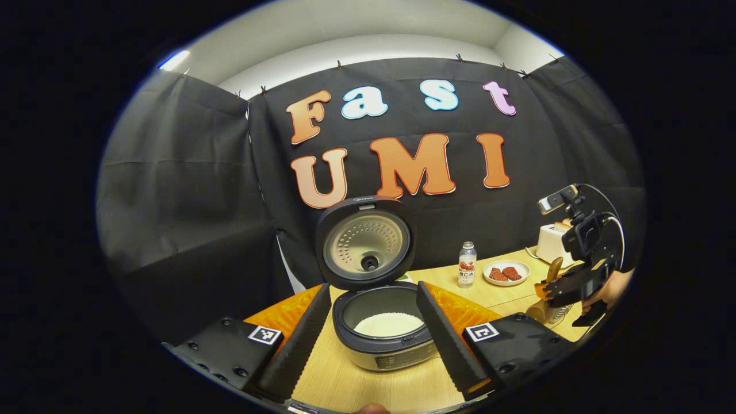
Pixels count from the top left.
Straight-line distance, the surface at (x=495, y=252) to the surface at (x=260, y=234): 1.245 m.
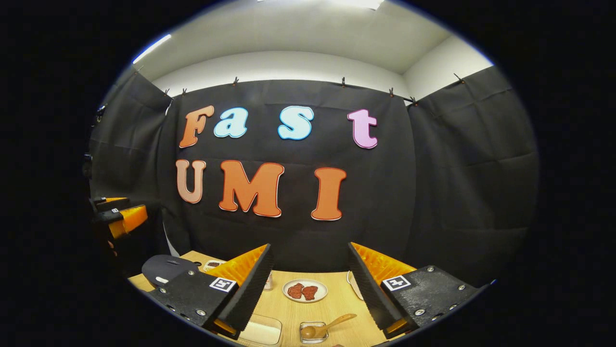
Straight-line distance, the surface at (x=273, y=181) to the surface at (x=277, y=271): 0.574 m.
